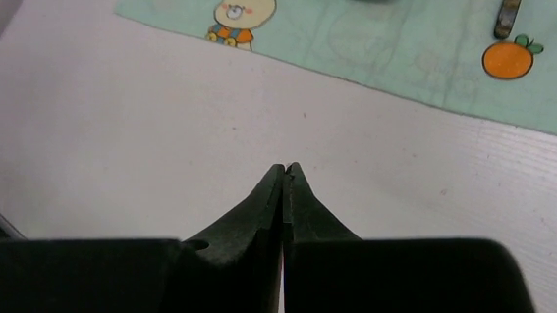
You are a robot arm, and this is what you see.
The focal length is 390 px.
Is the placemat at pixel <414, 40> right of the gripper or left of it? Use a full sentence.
Relative to my fingers, the placemat at pixel <414, 40> is on my right.
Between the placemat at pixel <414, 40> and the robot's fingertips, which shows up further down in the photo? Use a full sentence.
In the photo, the robot's fingertips appear further down.
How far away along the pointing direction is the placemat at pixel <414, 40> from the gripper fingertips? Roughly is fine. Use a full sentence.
The forward distance from the fingertips along the gripper's axis to the placemat at pixel <414, 40> is 7 inches.
